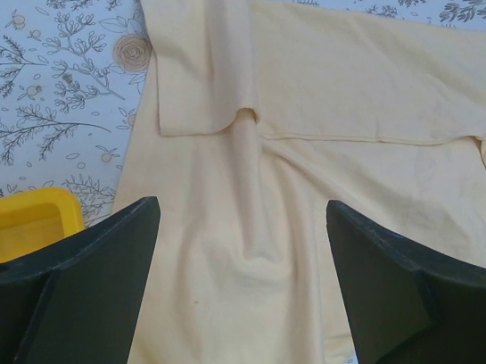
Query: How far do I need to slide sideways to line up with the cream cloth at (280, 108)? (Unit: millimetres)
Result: 35mm right.
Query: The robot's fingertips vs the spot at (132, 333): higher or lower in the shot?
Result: Higher.
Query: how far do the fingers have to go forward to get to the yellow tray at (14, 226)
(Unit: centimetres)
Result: 6.2cm.
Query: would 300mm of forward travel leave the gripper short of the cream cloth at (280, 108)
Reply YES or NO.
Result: NO.
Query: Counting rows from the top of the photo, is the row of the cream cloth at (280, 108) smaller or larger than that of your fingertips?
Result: Smaller.
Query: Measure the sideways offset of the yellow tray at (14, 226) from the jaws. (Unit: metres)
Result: 0.190m left.
